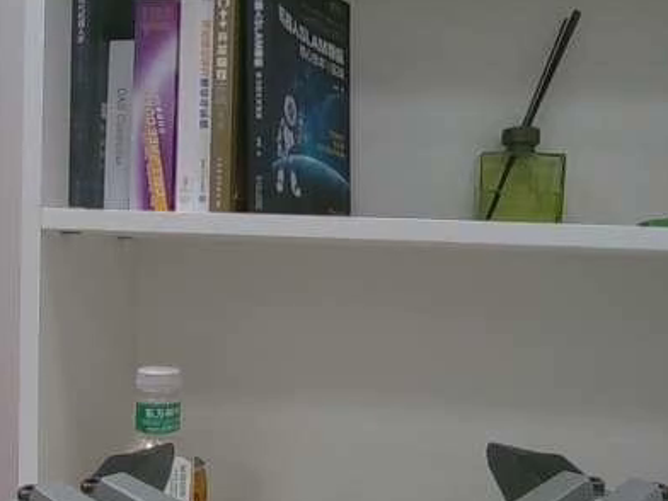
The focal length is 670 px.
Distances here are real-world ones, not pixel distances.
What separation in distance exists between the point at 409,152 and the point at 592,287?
25.8 cm

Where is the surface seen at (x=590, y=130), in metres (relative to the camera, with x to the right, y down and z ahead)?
(0.288, -0.134, 0.784)

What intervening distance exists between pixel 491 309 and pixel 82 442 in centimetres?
47.2

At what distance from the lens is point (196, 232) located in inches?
21.77

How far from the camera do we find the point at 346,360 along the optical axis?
0.793 m

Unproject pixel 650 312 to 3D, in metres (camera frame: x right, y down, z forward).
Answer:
(0.356, 0.072, 0.773)

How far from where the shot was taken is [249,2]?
24.39 inches

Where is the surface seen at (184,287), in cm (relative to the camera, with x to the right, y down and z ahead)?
(-18.1, 4.5, 80.6)

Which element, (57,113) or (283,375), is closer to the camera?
(57,113)

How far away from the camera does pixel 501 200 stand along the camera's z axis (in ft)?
2.469

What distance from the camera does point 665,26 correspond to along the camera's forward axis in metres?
0.781

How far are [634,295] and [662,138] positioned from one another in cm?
17.8

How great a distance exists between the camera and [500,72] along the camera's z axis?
0.789m

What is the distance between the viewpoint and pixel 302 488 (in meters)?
0.791

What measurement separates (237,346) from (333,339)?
116mm

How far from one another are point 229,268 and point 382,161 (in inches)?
8.68

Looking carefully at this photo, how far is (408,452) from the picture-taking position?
0.785 metres

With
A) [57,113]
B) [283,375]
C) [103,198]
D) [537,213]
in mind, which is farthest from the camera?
[283,375]

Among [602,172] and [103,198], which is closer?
[103,198]

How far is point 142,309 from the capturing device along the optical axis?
809 millimetres

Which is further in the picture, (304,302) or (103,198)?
(304,302)

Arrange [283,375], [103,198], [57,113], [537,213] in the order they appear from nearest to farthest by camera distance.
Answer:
[57,113]
[103,198]
[537,213]
[283,375]

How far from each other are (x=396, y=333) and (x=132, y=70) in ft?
1.328
